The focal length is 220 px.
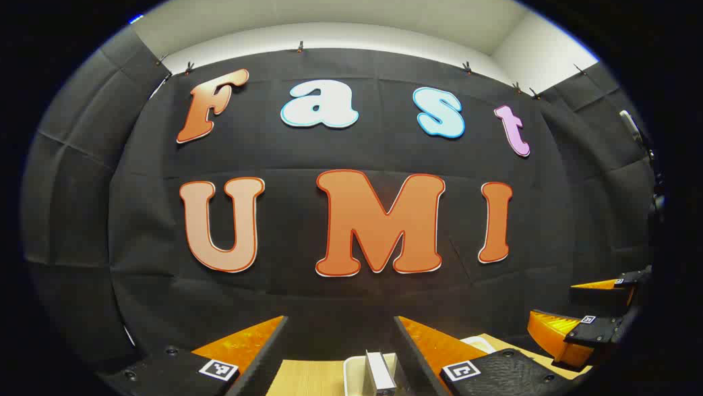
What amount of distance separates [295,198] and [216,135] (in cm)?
40.0

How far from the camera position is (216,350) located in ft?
0.213

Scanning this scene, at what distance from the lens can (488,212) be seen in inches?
26.95

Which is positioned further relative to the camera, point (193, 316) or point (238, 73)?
point (238, 73)

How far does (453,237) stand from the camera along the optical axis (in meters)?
0.656

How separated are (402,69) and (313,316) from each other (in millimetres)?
1114

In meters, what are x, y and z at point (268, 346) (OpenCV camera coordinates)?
(-0.043, 0.088, 0.082)

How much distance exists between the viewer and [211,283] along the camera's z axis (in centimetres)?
55.2

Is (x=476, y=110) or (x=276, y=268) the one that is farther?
(x=476, y=110)

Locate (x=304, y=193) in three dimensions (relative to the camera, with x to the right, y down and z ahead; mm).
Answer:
(-137, -17, 627)

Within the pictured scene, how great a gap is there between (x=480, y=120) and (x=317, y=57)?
74.2 centimetres

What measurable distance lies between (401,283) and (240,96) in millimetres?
944

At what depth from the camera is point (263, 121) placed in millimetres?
646

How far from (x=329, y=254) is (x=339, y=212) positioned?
5.65 inches

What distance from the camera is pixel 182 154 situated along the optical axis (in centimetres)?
60.1

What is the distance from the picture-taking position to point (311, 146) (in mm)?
649

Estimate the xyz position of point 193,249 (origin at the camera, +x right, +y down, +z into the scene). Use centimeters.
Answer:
(-52.6, 18.1, 56.1)

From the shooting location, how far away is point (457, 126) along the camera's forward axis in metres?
0.721

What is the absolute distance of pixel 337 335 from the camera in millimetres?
577

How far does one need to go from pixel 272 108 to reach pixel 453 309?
1.038 meters
